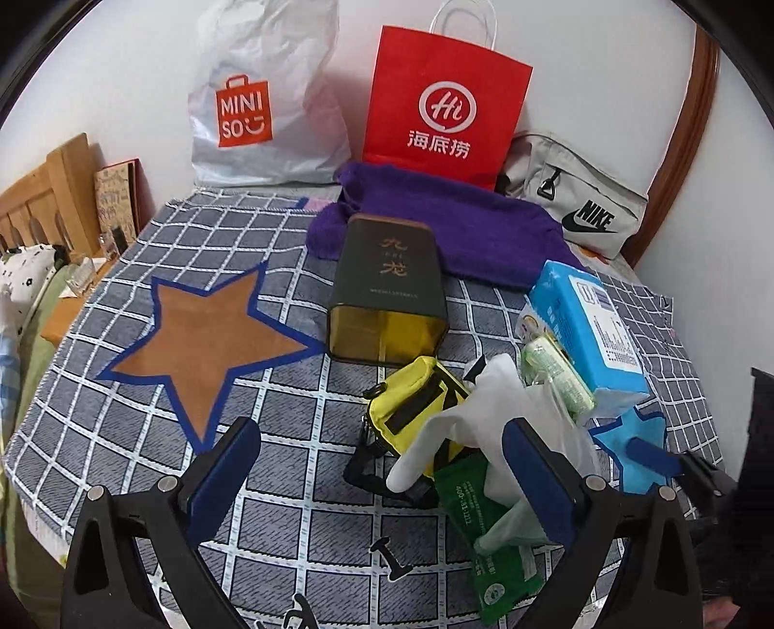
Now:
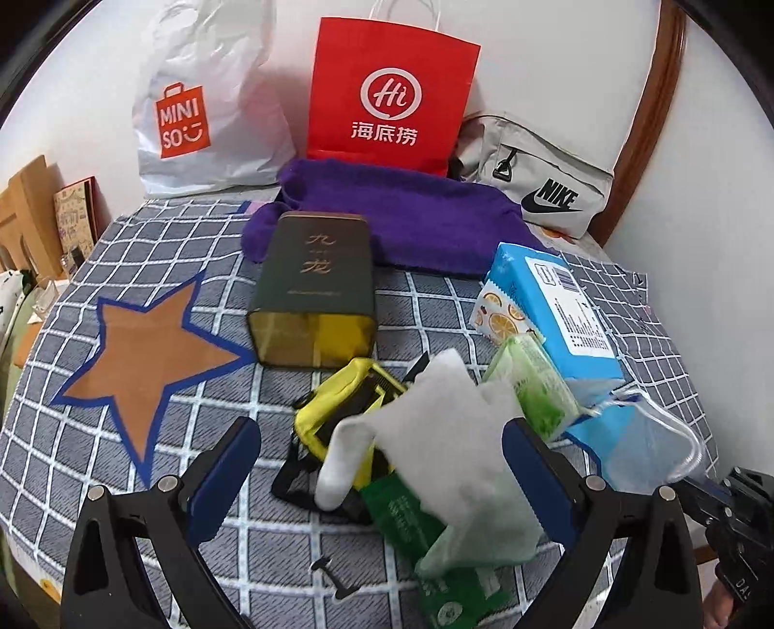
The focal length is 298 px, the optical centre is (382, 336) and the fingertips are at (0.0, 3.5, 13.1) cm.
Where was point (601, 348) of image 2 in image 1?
[631, 363]
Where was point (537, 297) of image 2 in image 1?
[578, 313]
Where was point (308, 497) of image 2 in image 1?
[378, 480]
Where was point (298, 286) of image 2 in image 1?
[378, 285]
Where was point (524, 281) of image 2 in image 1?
[567, 298]
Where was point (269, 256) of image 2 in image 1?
[343, 254]
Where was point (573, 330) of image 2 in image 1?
[608, 346]
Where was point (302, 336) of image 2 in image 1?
[369, 332]
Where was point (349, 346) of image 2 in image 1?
[413, 345]
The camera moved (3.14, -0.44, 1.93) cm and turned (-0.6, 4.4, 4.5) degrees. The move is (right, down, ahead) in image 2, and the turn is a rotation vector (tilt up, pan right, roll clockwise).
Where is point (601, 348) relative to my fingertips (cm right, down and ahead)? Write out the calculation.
In image 1: (631, 363)
Lens distortion: too large to triangulate
Estimated depth ≈ 20.2 cm
Right of the camera ≈ 18.5 cm
Down from the camera ≈ 1.0 cm
From the fingertips = (right, down, depth) - fingertips = (18.5, 1.0, 20.2) - (0.0, 3.5, 13.1) = (18.5, -2.5, 7.1) cm
Is that point where the fingertips would close? no
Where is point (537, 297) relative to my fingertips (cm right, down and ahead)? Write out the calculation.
In image 1: (578, 313)
Lens distortion: too large to triangulate
Estimated depth ≈ 22.4 cm
Right of the camera ≈ 13.0 cm
Down from the camera ≈ -3.3 cm
From the fingertips = (right, down, depth) - fingertips = (13.0, -3.3, 22.4) - (0.0, 3.5, 13.1) = (13.0, -6.8, 9.3) cm
Is that point where the fingertips would close? no
